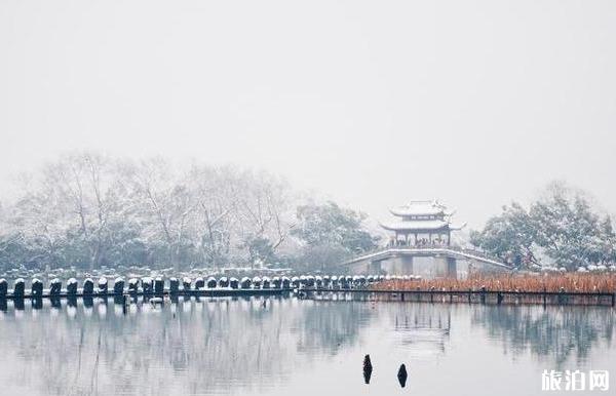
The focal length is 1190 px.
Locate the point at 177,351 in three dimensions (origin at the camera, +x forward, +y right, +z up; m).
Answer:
(37.22, -4.10, -4.81)

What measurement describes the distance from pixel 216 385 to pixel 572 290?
34.9 metres

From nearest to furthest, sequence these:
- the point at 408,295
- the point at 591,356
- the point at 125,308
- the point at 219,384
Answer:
the point at 219,384, the point at 591,356, the point at 125,308, the point at 408,295

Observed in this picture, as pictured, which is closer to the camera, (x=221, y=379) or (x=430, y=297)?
(x=221, y=379)

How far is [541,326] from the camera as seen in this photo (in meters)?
46.3

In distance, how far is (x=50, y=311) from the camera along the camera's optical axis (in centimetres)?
5294

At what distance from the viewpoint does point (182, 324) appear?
4684 centimetres

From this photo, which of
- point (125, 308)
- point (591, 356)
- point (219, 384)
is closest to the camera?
point (219, 384)

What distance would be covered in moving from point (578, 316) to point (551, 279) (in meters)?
15.8

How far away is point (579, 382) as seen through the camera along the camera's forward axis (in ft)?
103

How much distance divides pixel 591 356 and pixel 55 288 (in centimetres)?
3384

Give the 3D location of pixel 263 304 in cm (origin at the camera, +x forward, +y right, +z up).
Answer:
(6312, -237, -565)

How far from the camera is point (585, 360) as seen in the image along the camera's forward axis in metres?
35.6

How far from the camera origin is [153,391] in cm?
2916

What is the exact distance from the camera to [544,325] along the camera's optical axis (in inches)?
1841

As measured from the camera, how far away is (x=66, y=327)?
44.3 meters

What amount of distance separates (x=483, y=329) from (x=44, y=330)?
53.7ft

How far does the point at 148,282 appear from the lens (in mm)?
67812

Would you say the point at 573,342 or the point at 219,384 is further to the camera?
the point at 573,342

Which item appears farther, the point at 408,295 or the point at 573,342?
the point at 408,295

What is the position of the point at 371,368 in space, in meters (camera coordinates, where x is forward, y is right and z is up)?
(31.81, 1.69, -4.58)

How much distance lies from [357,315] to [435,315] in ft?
11.9

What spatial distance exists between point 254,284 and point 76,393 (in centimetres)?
4840
